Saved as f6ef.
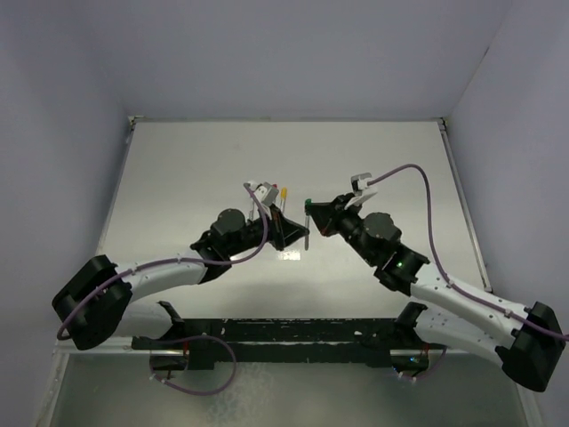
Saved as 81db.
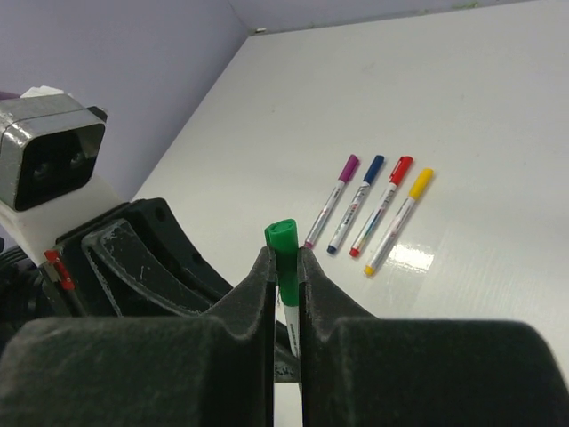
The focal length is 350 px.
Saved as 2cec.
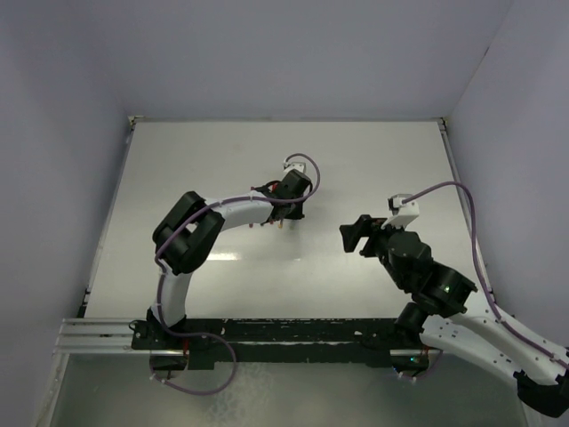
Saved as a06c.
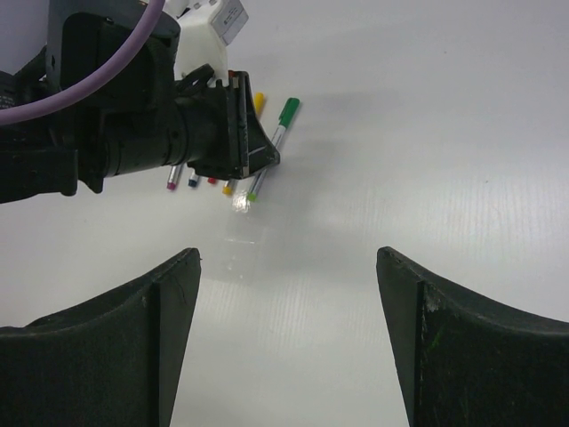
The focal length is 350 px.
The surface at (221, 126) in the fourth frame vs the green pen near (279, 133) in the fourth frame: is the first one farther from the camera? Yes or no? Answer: no
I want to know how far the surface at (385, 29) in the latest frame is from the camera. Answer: 16.9 in
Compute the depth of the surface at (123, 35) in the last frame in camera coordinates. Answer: 8.0 in
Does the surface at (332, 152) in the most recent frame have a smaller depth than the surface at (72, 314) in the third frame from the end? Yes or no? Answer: no
